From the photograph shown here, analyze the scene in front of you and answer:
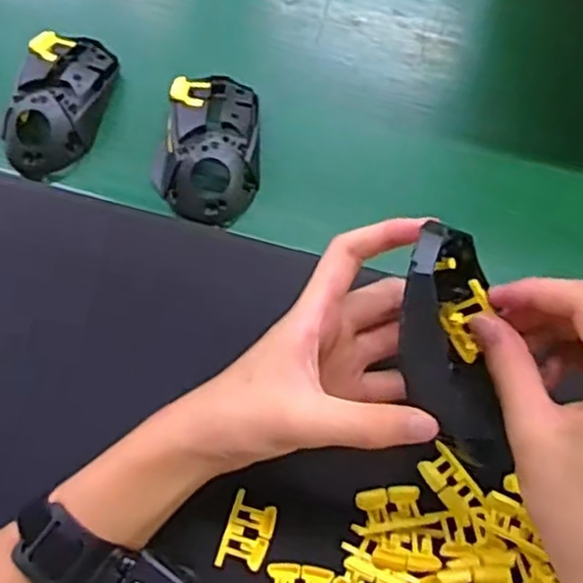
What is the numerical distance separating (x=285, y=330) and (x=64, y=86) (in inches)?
10.79

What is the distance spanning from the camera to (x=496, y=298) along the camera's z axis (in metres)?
0.344

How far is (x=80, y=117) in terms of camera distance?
504mm

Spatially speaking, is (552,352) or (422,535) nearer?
(552,352)

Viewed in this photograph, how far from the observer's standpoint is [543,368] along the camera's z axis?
0.362 metres

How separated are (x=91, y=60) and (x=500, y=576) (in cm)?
43.9

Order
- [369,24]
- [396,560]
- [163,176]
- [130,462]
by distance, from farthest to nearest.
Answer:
[369,24]
[163,176]
[396,560]
[130,462]

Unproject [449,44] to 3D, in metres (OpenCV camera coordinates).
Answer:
(0.119, -0.187, 0.560)

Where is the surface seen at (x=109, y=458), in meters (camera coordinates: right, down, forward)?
(-0.093, 0.086, 0.355)

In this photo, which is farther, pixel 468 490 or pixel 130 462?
pixel 468 490

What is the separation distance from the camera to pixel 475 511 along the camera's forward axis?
0.403 m

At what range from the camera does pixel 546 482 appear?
306 millimetres

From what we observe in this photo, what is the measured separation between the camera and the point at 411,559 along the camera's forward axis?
386 millimetres

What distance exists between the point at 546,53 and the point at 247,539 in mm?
462

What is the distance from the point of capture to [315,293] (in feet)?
1.164

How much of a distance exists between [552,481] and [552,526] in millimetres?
20

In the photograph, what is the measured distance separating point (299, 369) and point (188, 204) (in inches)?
7.39

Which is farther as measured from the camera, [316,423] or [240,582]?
[240,582]

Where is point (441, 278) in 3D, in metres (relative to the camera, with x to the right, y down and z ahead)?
(0.073, -0.006, 0.356)

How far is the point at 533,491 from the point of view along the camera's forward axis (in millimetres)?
311

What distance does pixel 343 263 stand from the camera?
359 millimetres

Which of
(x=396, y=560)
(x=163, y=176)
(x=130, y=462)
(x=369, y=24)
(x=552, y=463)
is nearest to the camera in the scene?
(x=552, y=463)
